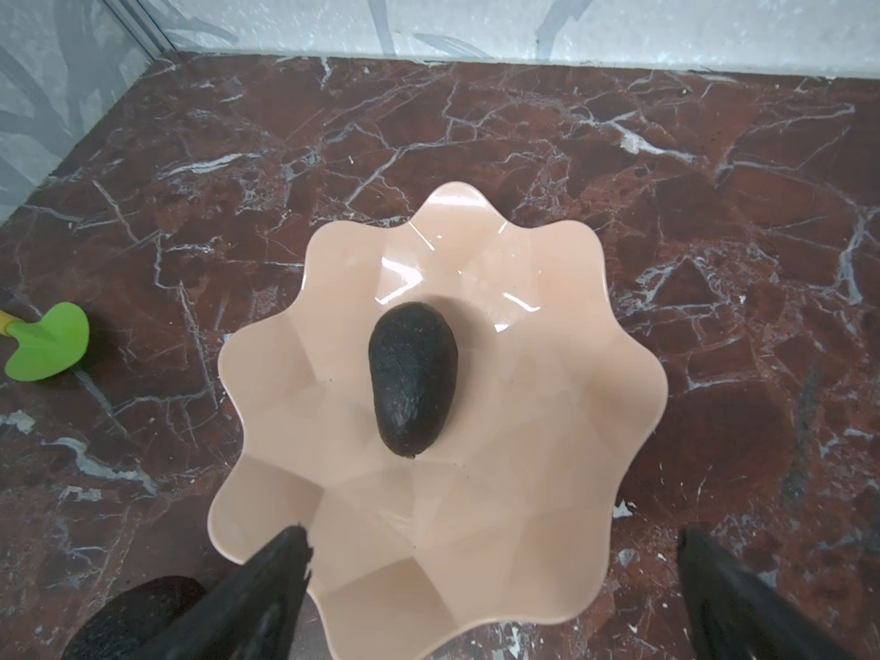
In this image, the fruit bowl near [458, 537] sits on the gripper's left.
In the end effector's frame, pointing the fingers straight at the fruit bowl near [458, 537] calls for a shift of 1cm left and 10cm down.
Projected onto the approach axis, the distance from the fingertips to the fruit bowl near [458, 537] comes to 8cm.
